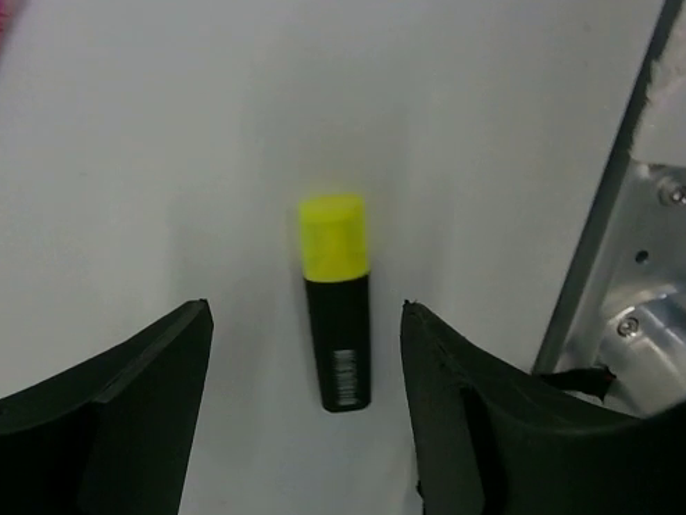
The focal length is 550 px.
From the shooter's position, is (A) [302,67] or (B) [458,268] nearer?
(A) [302,67]

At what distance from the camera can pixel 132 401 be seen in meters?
0.090

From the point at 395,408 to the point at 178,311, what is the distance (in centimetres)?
16.5

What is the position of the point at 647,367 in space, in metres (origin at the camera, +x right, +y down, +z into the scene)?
(0.135, 0.048, 0.244)

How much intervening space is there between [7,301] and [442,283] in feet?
0.618

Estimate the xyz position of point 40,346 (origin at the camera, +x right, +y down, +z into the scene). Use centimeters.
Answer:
(-13.5, 4.0, 23.7)

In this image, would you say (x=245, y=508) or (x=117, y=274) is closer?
(x=117, y=274)

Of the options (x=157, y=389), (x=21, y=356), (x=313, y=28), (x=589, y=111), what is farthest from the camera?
(x=21, y=356)

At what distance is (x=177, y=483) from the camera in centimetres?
11.7

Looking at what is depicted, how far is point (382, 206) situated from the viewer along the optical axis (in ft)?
0.743

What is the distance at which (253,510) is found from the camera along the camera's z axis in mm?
294

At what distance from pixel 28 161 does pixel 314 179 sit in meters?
0.110

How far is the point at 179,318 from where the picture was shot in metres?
0.129

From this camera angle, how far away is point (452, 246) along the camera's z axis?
238mm

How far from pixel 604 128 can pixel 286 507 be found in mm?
244

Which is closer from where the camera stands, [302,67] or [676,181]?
[302,67]

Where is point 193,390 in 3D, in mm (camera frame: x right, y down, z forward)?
(-36, 32, 132)

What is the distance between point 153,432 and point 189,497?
213mm

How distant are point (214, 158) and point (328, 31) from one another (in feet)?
0.211

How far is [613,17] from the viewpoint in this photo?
0.668ft

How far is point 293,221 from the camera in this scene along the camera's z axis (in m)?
0.225

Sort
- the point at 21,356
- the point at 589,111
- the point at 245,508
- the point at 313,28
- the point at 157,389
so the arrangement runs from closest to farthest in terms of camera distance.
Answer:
1. the point at 157,389
2. the point at 313,28
3. the point at 589,111
4. the point at 21,356
5. the point at 245,508

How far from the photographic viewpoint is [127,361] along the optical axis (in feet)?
0.325
